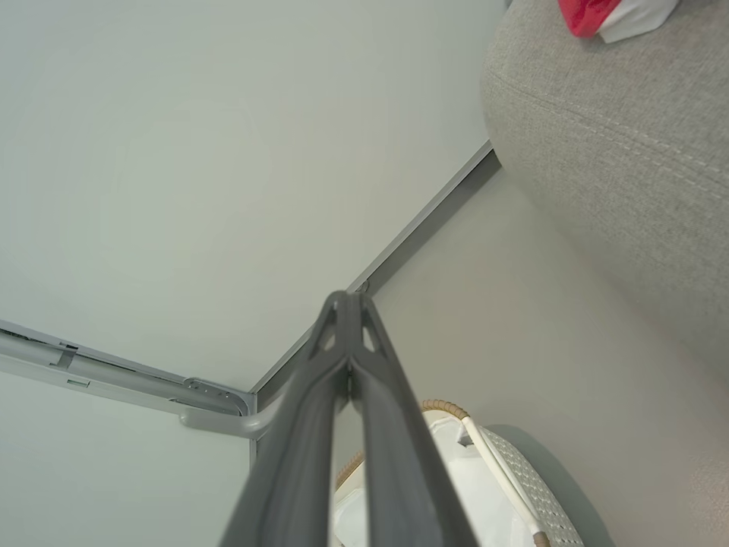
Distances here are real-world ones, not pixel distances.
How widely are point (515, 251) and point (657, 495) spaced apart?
353 millimetres

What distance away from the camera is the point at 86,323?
0.681 meters

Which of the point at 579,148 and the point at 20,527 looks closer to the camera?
the point at 579,148

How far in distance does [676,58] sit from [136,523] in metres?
0.801

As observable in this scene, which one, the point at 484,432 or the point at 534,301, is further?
the point at 534,301

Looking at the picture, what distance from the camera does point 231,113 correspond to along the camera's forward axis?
527 mm

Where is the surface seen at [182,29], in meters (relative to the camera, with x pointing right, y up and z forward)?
(-0.234, 0.316, 0.452)

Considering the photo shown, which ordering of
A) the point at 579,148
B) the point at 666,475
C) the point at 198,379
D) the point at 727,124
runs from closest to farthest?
the point at 727,124 → the point at 579,148 → the point at 666,475 → the point at 198,379

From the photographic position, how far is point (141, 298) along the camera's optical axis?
2.226 feet

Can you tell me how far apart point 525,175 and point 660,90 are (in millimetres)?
138

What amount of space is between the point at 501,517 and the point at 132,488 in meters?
0.569

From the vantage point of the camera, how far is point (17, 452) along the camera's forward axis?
1.634ft

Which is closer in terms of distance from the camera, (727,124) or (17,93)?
(727,124)

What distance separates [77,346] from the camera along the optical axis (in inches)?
27.84

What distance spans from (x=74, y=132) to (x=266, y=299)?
16.64 inches

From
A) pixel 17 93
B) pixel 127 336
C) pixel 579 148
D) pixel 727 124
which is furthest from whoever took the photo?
pixel 127 336

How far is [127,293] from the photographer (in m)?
0.665

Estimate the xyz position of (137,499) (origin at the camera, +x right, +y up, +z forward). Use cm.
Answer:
(-37.2, -37.3, 57.3)

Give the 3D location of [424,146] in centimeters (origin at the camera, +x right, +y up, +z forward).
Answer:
(10.0, 21.4, 62.8)

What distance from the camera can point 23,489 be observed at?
0.474 metres

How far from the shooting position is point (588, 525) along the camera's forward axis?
0.394 metres

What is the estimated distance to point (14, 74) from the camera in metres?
0.423

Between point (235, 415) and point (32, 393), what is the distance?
405 mm
